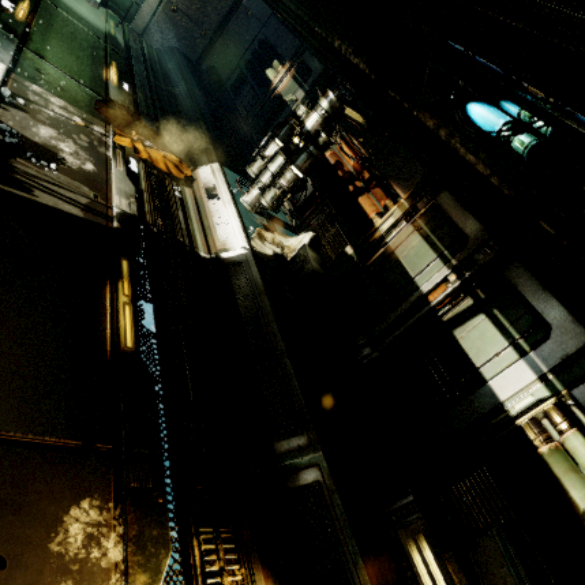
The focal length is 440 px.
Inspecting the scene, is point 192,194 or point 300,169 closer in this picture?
point 300,169

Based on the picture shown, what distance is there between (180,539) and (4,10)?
952 cm

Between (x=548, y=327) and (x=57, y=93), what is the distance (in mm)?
7867

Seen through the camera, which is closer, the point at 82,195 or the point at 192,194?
the point at 82,195

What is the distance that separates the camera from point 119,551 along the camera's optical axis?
2.83 meters

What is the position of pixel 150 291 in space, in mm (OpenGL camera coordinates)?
(-1683, -2, -5275)

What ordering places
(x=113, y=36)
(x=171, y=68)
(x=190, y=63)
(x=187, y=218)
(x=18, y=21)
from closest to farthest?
(x=187, y=218)
(x=18, y=21)
(x=113, y=36)
(x=171, y=68)
(x=190, y=63)

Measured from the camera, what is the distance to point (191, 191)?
817cm

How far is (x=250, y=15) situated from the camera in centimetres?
1453

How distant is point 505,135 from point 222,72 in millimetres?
12685

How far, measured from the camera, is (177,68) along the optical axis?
1296 cm

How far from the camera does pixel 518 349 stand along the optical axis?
17.0 feet

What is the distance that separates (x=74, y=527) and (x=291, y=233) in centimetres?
694

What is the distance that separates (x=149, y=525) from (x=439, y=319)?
4.54m

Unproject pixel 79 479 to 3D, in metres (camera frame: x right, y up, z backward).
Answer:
(-1.49, -1.32, -3.01)

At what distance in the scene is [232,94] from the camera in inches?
587

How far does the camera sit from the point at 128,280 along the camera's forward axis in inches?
195

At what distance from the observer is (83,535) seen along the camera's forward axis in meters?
2.76

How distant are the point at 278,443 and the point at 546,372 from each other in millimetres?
3130

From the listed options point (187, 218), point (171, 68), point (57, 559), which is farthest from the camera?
point (171, 68)

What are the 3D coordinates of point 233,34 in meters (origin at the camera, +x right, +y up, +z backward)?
(-1.85, 8.17, -14.74)

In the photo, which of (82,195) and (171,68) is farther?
(171,68)

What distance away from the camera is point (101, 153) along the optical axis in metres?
6.80
